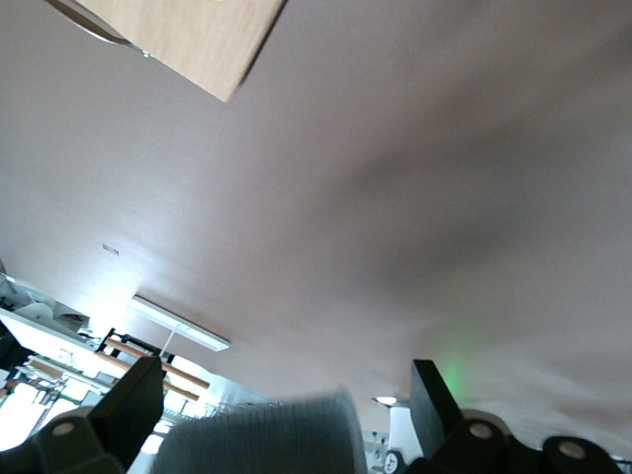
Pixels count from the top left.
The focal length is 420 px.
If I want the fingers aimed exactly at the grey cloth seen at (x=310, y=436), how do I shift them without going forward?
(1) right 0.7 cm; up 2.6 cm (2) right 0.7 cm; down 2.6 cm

2

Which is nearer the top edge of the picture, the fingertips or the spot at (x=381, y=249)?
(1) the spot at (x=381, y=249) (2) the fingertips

1

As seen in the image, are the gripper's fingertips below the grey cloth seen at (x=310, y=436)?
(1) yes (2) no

2

